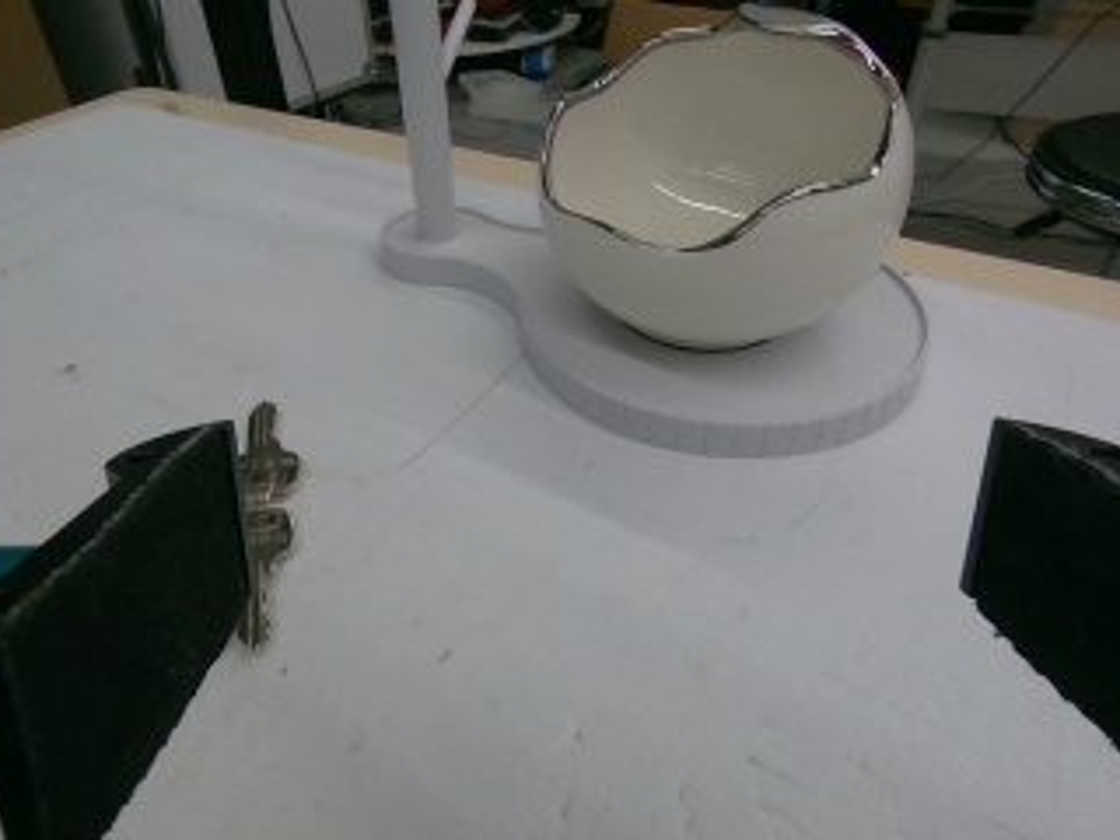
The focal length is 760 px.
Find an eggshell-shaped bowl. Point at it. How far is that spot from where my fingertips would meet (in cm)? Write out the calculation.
Where the fingertips would meet: pixel (584, 463), depth: about 11.2 cm
Eggshell-shaped bowl: pixel (729, 152), depth: about 32.5 cm
Forward = object depth - fingertip depth = 32.5 - 11.2 = 21.3 cm
Right of the fingertips: about 7.9 cm
Down from the fingertips: about -12.1 cm
Straight-line distance = sqrt(forward^2 + right^2 + down^2) = sqrt(21.3^2 + 7.9^2 + (-12.1)^2) = 25.7 cm
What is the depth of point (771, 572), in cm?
23.2
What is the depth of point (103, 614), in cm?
6.6
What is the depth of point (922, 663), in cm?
20.7
